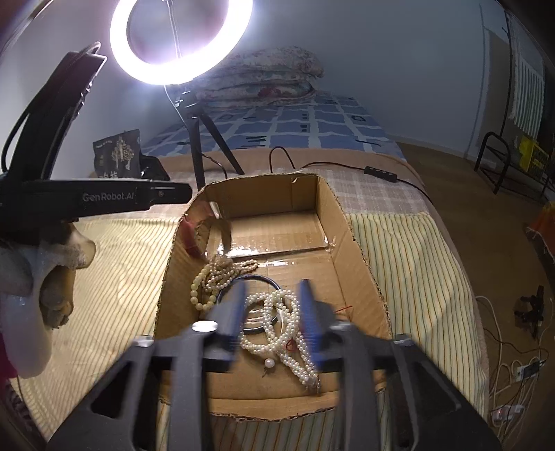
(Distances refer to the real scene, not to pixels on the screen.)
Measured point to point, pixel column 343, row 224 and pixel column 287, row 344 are 13cm apart.
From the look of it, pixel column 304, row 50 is 74cm from the camera.
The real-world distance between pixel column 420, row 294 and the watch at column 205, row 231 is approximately 28cm.
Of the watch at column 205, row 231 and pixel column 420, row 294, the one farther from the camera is the watch at column 205, row 231.
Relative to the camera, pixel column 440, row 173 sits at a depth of 103cm.
